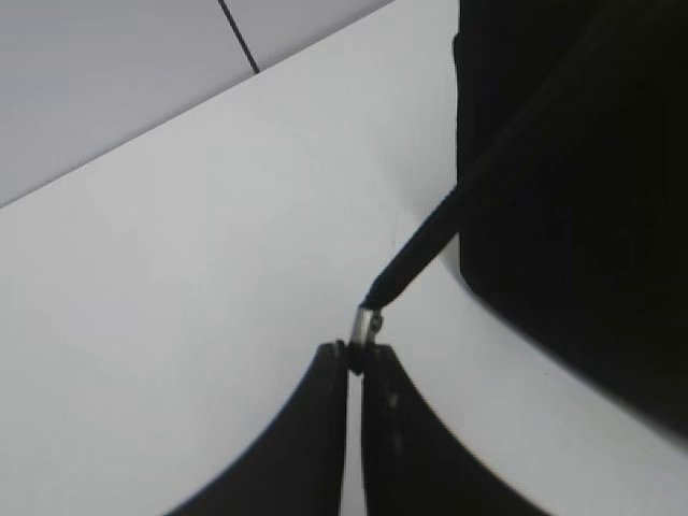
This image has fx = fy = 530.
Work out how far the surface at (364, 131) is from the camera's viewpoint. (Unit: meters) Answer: 0.396m.
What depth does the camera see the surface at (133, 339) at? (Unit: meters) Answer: 0.363m.
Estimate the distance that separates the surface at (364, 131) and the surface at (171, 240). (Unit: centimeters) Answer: 16.8cm.
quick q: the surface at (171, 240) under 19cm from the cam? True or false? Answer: False.
